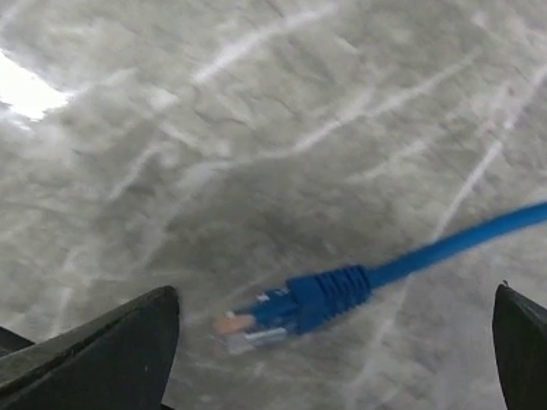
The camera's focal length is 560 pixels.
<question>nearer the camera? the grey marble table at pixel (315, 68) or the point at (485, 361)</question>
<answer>Closer: the grey marble table at pixel (315, 68)</answer>
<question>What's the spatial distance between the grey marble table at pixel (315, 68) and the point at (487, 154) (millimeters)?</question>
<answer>Just about 57 millimeters.</answer>
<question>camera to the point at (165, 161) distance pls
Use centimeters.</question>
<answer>Looks like 14.7 centimeters.</answer>
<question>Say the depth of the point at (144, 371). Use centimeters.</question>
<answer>13.0 centimeters from the camera.</answer>
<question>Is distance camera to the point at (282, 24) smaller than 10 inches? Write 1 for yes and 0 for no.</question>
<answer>1</answer>
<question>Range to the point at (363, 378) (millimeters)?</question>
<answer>Looks like 171 millimeters.</answer>
